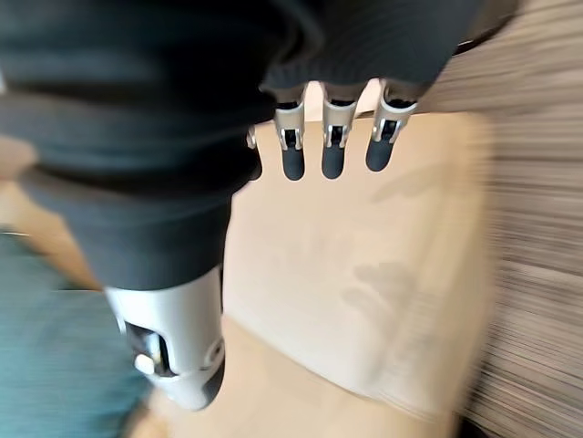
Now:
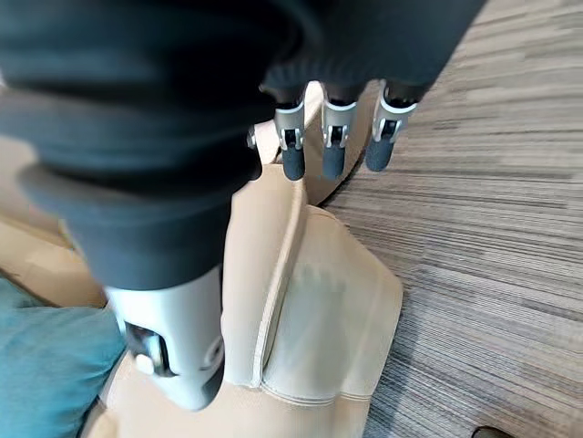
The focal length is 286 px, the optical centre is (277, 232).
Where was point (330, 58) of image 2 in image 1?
on the gripper
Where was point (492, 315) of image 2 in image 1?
out of view
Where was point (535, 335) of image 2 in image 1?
out of view
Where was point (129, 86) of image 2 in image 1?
on the gripper
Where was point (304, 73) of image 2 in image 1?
on the gripper
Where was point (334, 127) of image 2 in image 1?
on the gripper
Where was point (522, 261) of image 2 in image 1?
out of view
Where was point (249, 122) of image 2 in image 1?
on the gripper
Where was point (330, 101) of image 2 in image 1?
on the gripper
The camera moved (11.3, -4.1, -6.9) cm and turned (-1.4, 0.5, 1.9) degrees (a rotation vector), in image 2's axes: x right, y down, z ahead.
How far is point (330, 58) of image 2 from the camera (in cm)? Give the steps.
Match in image 1: it moves with the camera, so can't triangulate
Depth by eye ~ 7.0 cm
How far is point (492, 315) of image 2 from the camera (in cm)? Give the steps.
Match in image 1: out of view, so can't triangulate
Depth by eye ~ 51.8 cm
